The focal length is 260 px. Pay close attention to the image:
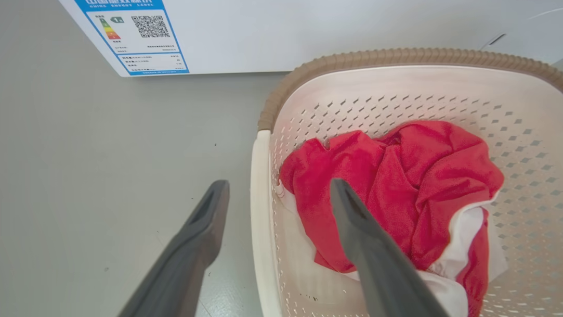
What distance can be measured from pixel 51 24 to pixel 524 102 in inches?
23.68

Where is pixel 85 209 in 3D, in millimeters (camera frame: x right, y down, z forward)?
(-224, 58, 285)

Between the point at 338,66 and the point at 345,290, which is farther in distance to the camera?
the point at 345,290

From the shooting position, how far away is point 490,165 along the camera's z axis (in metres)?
0.23

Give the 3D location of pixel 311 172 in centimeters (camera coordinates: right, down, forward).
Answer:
(3.2, 1.5, 28.3)

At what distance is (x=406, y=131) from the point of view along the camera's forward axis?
269mm

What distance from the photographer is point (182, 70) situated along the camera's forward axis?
301 millimetres

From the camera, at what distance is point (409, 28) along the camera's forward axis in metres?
0.25

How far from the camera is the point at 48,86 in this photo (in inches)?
12.75

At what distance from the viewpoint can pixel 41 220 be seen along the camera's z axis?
27.9cm

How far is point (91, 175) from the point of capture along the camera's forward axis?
297 mm

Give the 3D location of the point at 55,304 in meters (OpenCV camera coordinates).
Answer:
(-0.236, 0.152, 0.257)

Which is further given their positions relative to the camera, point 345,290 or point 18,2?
point 18,2

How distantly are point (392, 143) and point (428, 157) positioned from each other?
4.6 cm

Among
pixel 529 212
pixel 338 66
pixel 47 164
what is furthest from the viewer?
pixel 47 164

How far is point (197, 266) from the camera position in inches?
2.89

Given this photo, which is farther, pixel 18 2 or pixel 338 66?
pixel 18 2

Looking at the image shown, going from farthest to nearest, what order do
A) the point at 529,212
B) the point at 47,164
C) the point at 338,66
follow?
1. the point at 47,164
2. the point at 529,212
3. the point at 338,66

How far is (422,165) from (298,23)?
0.599 feet

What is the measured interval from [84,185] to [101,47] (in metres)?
0.16

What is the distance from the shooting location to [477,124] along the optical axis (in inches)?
10.58

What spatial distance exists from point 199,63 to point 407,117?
0.24 m

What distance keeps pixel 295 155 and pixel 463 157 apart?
0.16 meters
